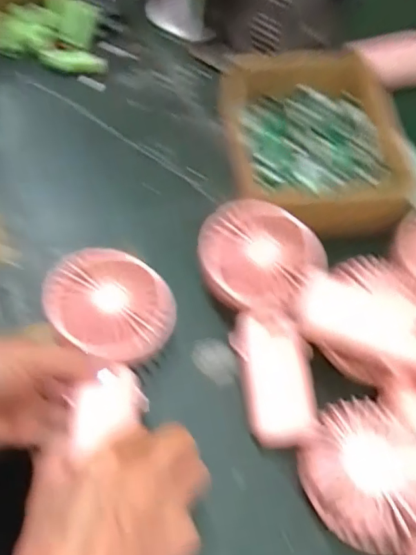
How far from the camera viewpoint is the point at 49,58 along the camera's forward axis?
53.7 centimetres

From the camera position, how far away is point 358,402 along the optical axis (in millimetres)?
358

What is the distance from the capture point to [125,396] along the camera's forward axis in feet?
1.125

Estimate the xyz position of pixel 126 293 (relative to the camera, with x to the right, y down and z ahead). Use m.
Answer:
(-0.062, 0.014, 0.371)

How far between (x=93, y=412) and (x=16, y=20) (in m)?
0.445

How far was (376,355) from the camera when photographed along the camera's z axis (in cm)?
35.5

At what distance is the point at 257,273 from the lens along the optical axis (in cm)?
39.7

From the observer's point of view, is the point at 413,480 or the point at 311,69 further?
the point at 311,69

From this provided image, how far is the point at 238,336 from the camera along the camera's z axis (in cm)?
38.9

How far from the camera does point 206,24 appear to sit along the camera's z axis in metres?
0.617

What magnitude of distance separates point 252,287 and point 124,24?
369 millimetres

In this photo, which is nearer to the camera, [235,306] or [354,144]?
[235,306]

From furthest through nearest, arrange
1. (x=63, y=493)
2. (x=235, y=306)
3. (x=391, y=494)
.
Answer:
(x=235, y=306), (x=391, y=494), (x=63, y=493)

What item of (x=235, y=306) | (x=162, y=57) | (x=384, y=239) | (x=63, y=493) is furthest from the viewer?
(x=162, y=57)

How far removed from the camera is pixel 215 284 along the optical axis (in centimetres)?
39.6

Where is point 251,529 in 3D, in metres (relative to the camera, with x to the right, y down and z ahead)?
(0.031, 0.182, 0.343)

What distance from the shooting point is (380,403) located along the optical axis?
354 millimetres

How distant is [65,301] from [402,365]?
0.242m

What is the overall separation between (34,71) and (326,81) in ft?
0.982

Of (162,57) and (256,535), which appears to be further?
(162,57)

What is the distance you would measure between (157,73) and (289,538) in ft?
1.521

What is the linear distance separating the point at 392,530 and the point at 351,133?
0.352m

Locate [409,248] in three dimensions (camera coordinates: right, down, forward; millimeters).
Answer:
(164, -21, 430)
